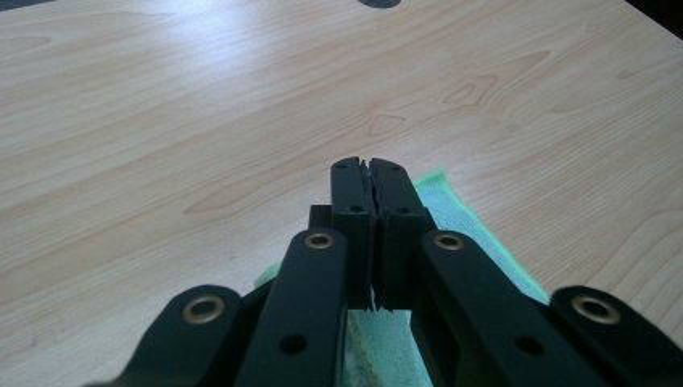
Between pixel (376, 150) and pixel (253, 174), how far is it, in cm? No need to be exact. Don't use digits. eight centimetres
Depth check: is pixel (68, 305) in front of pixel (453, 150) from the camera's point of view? yes
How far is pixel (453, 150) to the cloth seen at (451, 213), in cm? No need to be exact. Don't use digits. five centimetres
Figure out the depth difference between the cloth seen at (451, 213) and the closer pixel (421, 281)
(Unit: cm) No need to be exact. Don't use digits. thirteen centimetres
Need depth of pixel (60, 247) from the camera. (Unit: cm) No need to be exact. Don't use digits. eighteen centimetres
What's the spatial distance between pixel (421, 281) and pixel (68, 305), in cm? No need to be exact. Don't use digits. seventeen centimetres
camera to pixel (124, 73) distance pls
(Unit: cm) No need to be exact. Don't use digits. twenty-four centimetres
